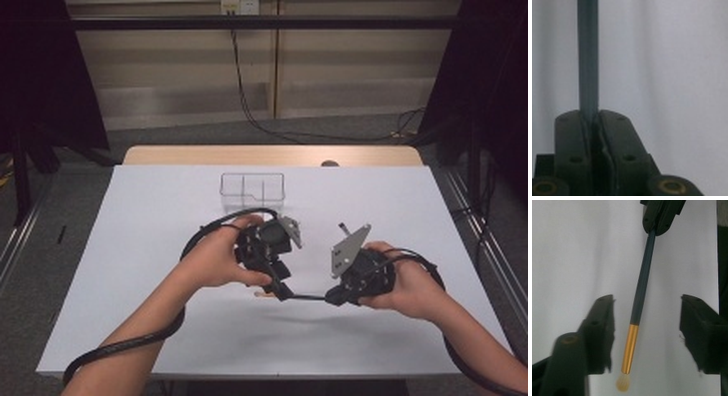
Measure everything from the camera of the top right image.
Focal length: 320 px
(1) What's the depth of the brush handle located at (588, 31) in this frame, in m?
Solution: Its depth is about 0.095 m.
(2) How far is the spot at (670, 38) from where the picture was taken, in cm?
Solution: The spot at (670, 38) sits about 18.3 cm away.
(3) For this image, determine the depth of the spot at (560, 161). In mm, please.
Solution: Approximately 74 mm.
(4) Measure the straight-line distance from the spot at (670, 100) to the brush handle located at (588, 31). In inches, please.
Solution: About 3.5 in.
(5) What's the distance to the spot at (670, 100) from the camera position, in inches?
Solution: That's 6.9 in.
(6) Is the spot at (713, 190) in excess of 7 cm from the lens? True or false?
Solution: true
